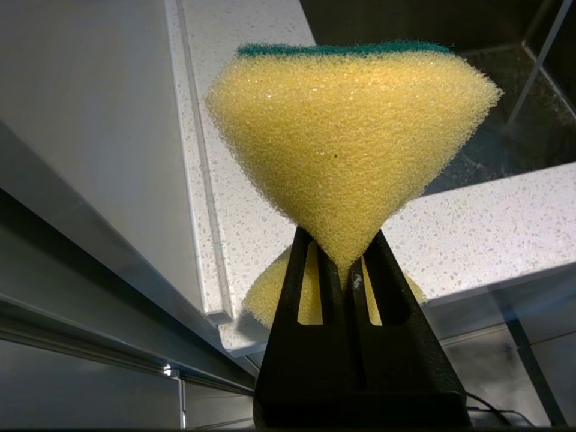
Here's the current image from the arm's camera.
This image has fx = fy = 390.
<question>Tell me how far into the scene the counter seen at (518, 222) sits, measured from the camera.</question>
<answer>around 362 mm</answer>
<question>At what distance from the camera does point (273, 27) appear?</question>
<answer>around 488 mm</answer>
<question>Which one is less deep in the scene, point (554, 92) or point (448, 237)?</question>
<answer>point (448, 237)</answer>
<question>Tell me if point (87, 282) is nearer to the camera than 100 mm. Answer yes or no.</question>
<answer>no</answer>
